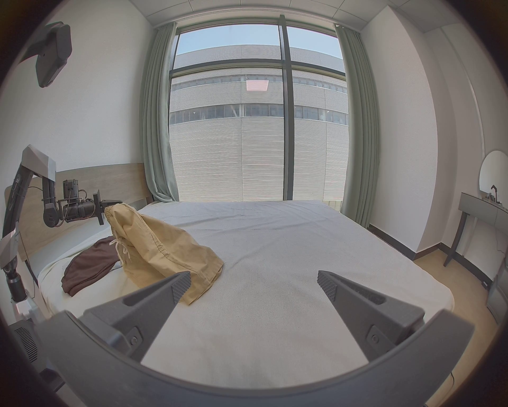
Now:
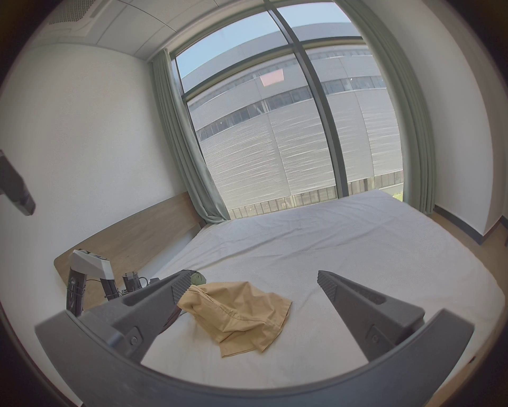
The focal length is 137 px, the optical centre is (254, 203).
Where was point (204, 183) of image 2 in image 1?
[163, 159]
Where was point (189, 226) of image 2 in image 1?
[136, 198]
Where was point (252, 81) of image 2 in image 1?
[237, 83]
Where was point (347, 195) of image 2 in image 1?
[290, 201]
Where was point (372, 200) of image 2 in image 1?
[311, 206]
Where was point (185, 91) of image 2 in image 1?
[174, 67]
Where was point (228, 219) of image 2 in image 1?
[176, 200]
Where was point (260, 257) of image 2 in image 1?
[201, 230]
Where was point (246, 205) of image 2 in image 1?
[198, 190]
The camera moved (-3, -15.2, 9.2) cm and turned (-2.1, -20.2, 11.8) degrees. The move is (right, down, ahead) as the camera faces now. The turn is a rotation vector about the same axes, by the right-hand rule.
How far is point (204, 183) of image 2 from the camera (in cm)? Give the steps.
Match in image 1: (163, 159)
Lens distortion: too large to triangulate
Depth by eye ≈ 146.9 cm
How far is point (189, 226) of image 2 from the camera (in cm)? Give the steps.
Match in image 1: (136, 198)
Lens distortion: too large to triangulate
Depth by eye ≈ 142.3 cm
